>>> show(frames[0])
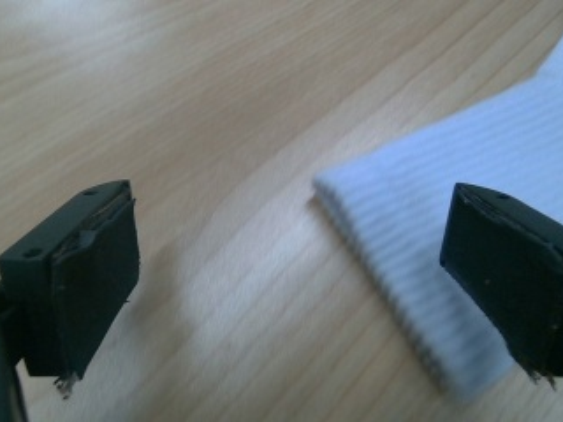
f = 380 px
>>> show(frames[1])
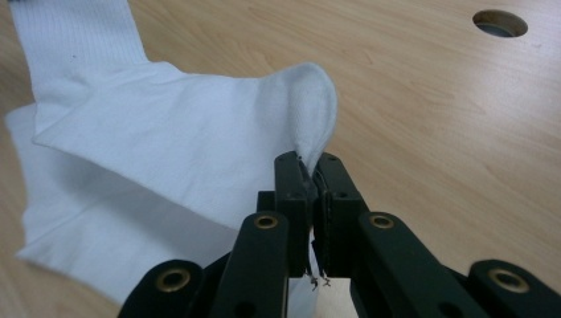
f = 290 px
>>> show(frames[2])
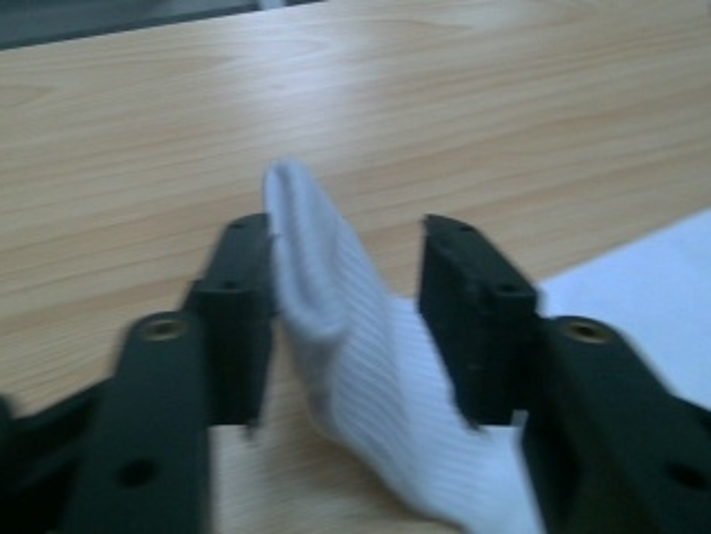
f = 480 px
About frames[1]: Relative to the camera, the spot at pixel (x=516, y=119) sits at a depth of 22 cm.
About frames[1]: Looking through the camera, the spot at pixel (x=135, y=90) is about 17 cm away.
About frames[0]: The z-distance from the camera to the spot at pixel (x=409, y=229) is 11 cm.
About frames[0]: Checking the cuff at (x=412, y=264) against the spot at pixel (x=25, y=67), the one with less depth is the cuff at (x=412, y=264).
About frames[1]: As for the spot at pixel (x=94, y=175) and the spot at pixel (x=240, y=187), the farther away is the spot at pixel (x=94, y=175).
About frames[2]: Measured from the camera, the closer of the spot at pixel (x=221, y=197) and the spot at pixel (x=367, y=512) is the spot at pixel (x=367, y=512).
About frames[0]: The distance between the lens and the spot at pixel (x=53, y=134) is 13 cm.
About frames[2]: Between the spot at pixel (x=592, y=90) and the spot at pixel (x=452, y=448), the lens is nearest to the spot at pixel (x=452, y=448).
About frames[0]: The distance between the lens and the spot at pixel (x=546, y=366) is 7 cm.
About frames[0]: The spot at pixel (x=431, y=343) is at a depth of 10 cm.
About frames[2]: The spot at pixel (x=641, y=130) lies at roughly 24 cm from the camera.
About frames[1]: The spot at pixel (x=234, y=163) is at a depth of 14 cm.
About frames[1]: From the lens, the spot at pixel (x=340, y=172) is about 9 cm away.
